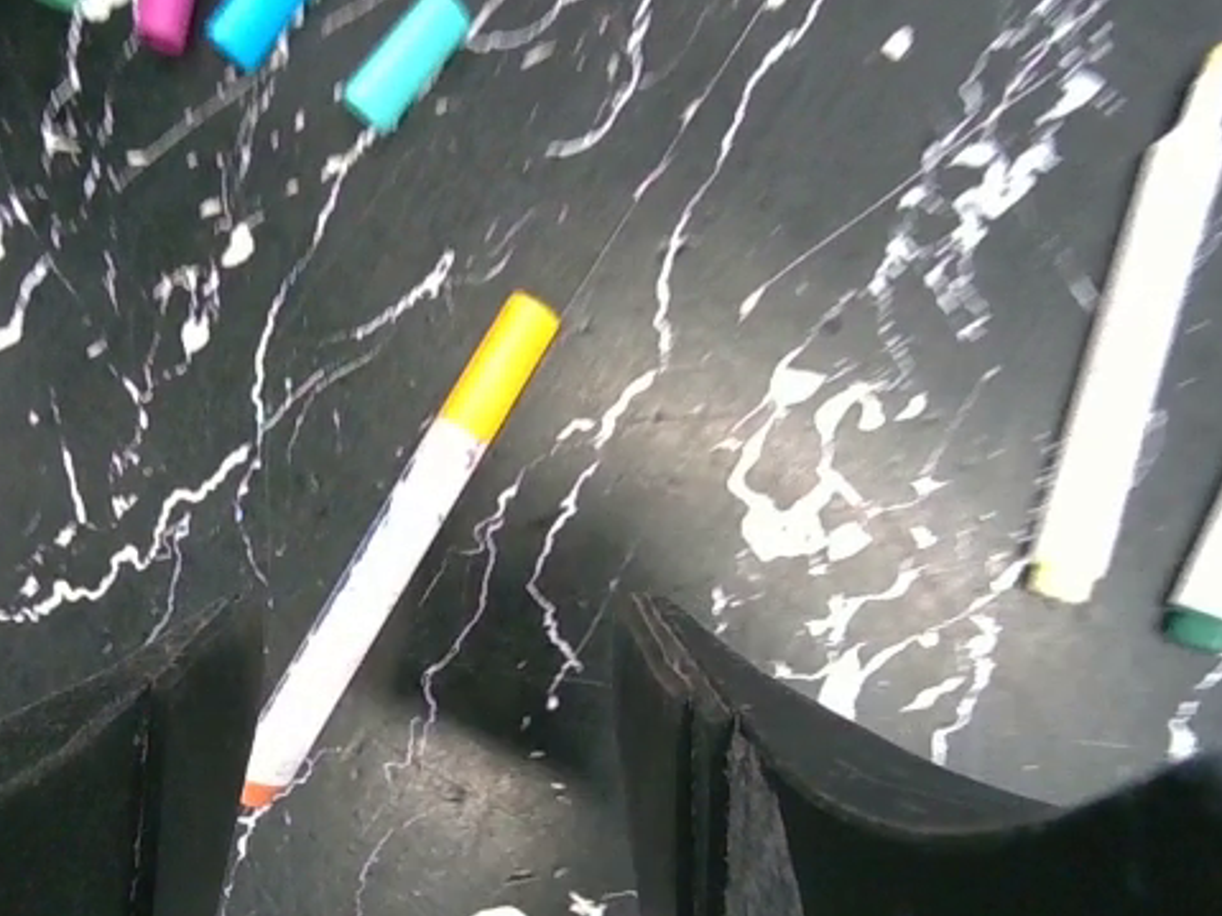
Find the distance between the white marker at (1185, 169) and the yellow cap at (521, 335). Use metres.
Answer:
0.133 m
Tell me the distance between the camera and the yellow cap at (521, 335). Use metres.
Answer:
0.207 m
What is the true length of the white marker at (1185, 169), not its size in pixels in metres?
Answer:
0.113 m
